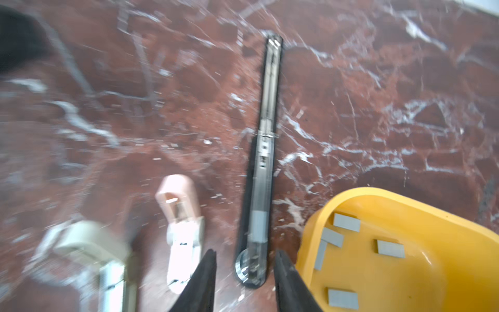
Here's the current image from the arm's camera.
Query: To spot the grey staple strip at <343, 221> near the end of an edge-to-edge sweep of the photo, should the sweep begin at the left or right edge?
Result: left
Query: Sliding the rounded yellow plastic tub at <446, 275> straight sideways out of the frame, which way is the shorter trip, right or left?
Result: right
